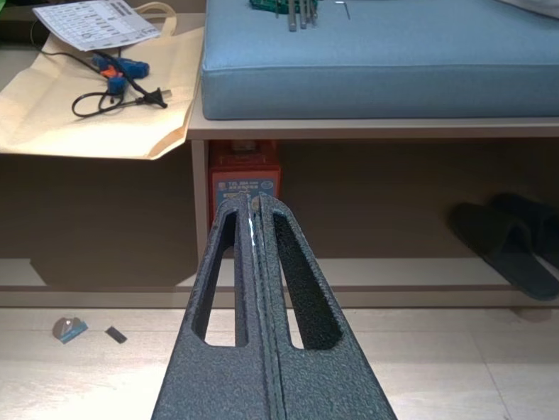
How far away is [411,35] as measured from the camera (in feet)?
2.394

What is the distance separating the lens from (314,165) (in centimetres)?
120.5

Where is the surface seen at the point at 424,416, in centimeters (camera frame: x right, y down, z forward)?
(24.8, 35.7, 82.4)

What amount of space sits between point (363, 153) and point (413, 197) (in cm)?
19.0

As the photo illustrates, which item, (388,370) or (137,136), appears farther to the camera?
(388,370)

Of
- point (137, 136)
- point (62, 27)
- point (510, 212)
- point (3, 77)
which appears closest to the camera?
point (137, 136)

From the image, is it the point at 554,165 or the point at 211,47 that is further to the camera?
the point at 554,165

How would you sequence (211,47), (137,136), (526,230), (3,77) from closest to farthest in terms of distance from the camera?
(137,136) → (211,47) → (3,77) → (526,230)

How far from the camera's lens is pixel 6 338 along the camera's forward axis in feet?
2.769

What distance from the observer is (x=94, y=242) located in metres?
0.955

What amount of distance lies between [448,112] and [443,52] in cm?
8.8

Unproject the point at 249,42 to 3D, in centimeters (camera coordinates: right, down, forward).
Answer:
(-4.6, -24.8, 69.5)

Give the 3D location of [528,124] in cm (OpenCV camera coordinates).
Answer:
(36.5, -12.6, 74.7)

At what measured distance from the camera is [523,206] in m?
1.110

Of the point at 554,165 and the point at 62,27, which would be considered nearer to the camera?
the point at 62,27

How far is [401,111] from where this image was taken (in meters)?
0.726

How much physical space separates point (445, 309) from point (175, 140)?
676 millimetres

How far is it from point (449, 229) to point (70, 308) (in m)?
0.836

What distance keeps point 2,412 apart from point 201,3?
36.80 inches

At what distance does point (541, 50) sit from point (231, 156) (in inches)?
20.08

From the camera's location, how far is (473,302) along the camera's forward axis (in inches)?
39.37

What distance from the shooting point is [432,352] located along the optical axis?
92.6cm

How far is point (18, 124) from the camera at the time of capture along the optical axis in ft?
2.127
